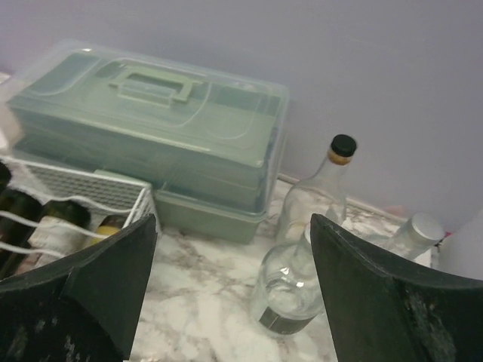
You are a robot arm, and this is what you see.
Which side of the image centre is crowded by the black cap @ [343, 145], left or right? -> right
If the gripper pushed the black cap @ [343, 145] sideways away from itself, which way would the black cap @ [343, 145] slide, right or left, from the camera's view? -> right
